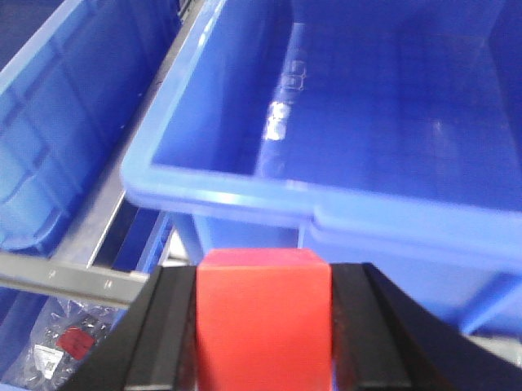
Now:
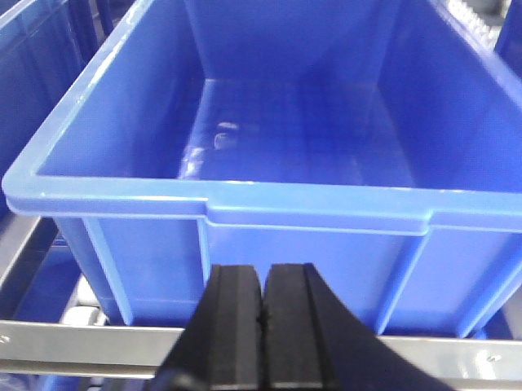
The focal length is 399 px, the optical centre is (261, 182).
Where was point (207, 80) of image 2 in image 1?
[296, 24]
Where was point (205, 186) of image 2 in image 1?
[314, 195]
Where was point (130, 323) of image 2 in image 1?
hidden
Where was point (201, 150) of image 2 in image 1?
[286, 108]
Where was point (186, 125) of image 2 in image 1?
[272, 78]
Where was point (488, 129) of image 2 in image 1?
out of view
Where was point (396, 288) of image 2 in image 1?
[493, 302]
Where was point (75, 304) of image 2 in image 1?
[167, 256]
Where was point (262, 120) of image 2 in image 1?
[352, 75]
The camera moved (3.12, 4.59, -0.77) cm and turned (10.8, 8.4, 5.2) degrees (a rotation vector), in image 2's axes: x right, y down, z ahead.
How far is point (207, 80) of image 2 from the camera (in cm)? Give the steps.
Match in image 1: (296, 24)
Lens distortion: small
Corrected for the turn = (296, 24) rotated by (-10.8, -8.4, -5.2) degrees = (227, 106)
Shift in y = 106 - 80 = 26 px
Pixels from centre = 106 - 182 = -76 px
Depth = (focal length · move down - pixels from centre · move ahead) / shift = (399 · 4.59 - (-76) · (-0.77)) / 26 = (1831.41 - 58.52) / 26 = 1772.89 / 26 = 68.2 cm
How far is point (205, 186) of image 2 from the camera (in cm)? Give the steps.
Match in image 1: (314, 195)
Lens distortion: small
Corrected for the turn = (314, 195) rotated by (-10.8, -8.4, -5.2) degrees = (260, 269)
Shift in y = 269 - 186 = 83 px
Pixels from centre = 269 - 182 = 87 px
Depth = (focal length · move down - pixels from centre · move ahead) / shift = (399 · 4.59 - 87 · (-0.77)) / 83 = (1831.41 - (-66.99)) / 83 = 1898.4 / 83 = 22.9 cm
